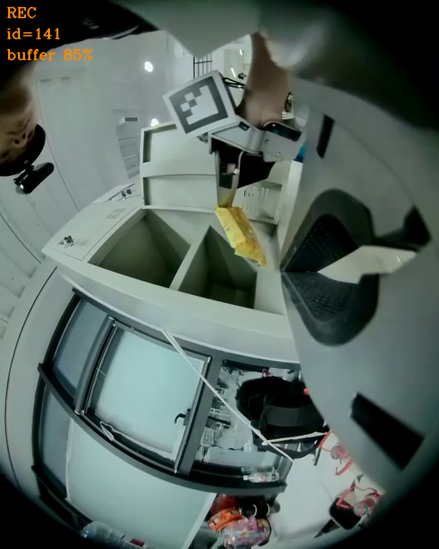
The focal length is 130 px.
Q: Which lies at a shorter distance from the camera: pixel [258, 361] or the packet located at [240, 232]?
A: The packet located at [240, 232]
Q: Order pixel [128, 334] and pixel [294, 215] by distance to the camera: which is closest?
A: Pixel [294, 215]
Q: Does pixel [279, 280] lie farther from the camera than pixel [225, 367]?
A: No
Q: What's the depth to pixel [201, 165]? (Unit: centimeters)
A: 27.0 centimetres
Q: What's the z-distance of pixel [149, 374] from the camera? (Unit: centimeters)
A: 64.8 centimetres
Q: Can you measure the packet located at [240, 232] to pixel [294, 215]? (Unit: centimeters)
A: 10.2 centimetres
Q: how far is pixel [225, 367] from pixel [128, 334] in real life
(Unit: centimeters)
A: 72.0 centimetres
